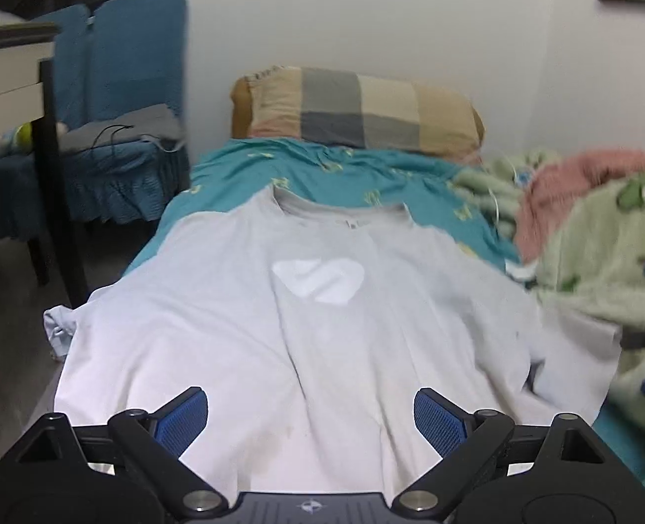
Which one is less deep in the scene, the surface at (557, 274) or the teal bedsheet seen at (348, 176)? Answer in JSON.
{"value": "surface at (557, 274)"}
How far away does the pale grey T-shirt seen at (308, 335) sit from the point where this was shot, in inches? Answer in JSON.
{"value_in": 12.9}
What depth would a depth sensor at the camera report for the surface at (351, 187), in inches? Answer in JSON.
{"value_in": 28.5}
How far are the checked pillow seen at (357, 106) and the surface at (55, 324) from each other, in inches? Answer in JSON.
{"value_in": 36.4}
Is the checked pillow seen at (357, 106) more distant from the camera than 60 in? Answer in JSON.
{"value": false}
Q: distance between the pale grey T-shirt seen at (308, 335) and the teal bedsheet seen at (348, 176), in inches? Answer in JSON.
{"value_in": 20.6}
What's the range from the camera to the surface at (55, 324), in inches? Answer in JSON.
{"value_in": 12.8}
